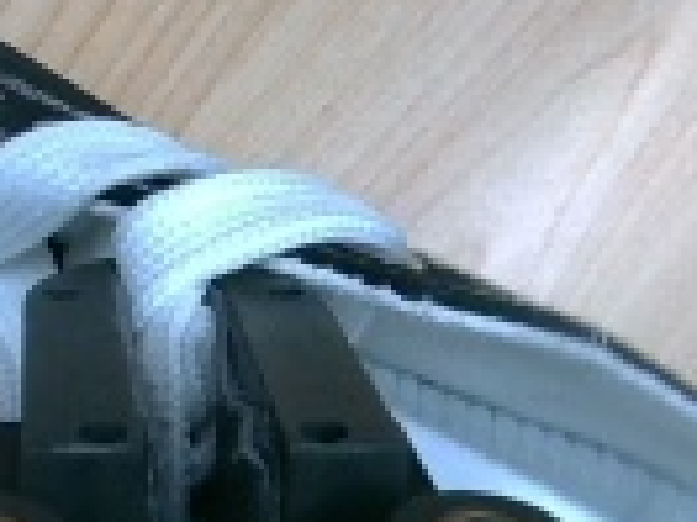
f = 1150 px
sensor-to-pixel (398, 65) distance:
19.7 cm
viewer distance to pixel (335, 160):
19.0 cm
depth at pixel (92, 176):
12.2 cm
